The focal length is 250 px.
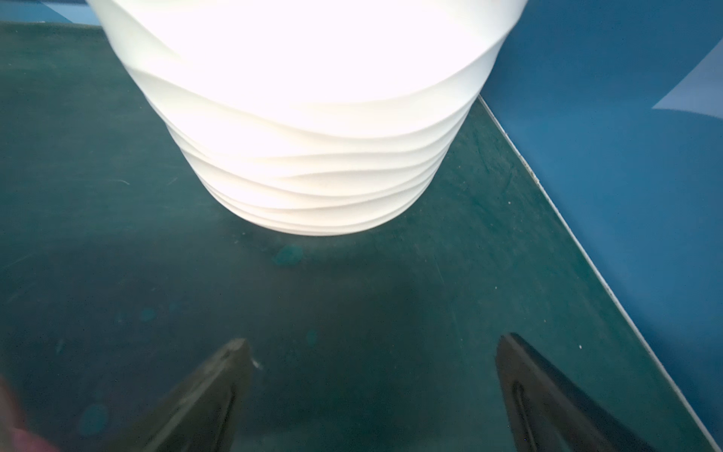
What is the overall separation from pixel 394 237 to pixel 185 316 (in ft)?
0.474

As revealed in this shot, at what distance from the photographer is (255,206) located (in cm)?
13.7

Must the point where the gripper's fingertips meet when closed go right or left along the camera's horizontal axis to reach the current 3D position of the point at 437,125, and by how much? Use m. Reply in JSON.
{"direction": "right", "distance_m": 0.033}

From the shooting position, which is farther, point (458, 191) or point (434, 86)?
point (458, 191)

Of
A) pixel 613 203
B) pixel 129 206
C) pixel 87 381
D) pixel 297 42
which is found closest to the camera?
pixel 297 42

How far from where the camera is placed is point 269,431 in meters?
0.131

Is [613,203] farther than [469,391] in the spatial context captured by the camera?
Yes

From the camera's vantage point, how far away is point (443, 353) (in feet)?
0.528

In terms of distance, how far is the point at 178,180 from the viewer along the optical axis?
20.0 cm

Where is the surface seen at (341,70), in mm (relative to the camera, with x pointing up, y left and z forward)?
(41, 7, 80)

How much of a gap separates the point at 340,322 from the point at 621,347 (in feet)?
0.648

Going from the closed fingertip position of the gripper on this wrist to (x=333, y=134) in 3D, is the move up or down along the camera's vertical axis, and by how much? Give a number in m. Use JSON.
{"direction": "up", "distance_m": 0.078}

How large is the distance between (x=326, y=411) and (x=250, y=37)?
0.535ft

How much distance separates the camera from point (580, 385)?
0.162 m

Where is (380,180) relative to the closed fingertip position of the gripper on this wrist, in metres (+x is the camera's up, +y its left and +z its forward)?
(0.066, -0.009, 0.033)

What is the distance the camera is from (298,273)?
175mm

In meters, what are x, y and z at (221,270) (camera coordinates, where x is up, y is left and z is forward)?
(-0.036, 0.094, 0.169)

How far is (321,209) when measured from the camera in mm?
138

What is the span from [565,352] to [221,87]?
0.239 meters

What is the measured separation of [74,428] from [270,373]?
0.294 feet

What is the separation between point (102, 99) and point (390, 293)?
30.7 centimetres

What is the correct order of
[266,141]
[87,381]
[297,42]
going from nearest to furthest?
[297,42] → [266,141] → [87,381]

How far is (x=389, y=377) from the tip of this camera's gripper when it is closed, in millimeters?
70

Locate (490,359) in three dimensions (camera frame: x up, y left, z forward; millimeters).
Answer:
(-89, -83, 163)

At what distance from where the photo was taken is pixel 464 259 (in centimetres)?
19.7

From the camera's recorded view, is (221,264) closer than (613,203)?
Yes

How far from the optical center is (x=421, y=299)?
17.6cm
